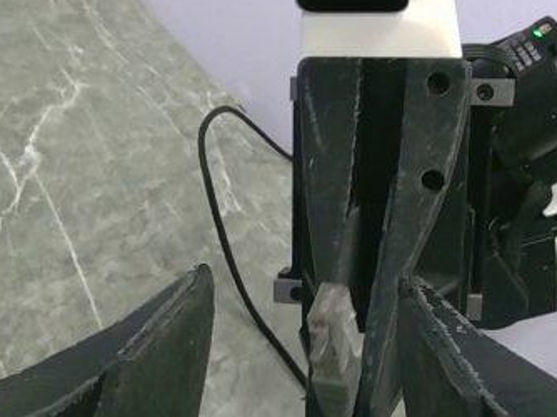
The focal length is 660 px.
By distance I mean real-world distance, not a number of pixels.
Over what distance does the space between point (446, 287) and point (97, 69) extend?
578 mm

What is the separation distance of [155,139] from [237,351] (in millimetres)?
259

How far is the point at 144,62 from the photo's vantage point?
79.3cm

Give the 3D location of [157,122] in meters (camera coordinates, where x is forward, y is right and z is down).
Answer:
(0.709, -0.128, -0.092)

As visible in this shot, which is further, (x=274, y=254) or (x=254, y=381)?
(x=274, y=254)

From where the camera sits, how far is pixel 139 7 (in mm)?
897

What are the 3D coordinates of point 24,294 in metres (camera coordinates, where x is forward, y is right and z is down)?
(0.442, -0.167, 0.057)

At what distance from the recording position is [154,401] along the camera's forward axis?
0.337 ft

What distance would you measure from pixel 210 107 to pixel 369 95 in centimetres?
61.5

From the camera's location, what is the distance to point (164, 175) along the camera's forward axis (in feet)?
2.115

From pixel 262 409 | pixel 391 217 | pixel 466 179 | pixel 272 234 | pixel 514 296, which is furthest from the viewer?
pixel 272 234

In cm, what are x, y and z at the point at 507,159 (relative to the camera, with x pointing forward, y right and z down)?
(29.2, 10.5, -2.3)

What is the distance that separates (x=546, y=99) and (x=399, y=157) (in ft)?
0.348

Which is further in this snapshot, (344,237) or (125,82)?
(125,82)

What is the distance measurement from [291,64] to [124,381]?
803 millimetres

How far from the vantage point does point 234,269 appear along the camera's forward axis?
602mm

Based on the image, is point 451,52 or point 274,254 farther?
point 274,254

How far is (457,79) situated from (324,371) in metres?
0.106

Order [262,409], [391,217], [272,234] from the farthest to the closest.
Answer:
[272,234], [262,409], [391,217]

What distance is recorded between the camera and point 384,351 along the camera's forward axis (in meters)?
0.171

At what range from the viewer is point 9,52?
63.0 centimetres

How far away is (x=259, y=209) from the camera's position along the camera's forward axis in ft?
2.342

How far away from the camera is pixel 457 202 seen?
0.215m
